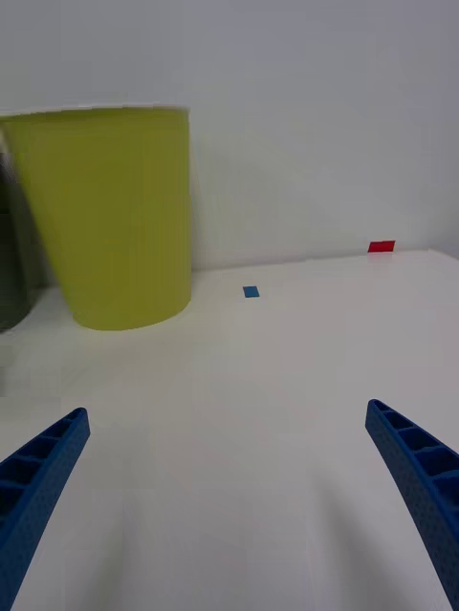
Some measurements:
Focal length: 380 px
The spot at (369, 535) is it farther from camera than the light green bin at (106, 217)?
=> No.
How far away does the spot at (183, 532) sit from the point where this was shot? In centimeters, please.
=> 21.1 cm.
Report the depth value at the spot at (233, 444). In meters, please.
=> 0.268 m.
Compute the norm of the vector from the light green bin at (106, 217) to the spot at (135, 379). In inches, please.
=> 6.3 in.
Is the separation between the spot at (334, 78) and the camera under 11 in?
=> No.
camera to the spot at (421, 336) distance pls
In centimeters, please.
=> 38.3 cm.
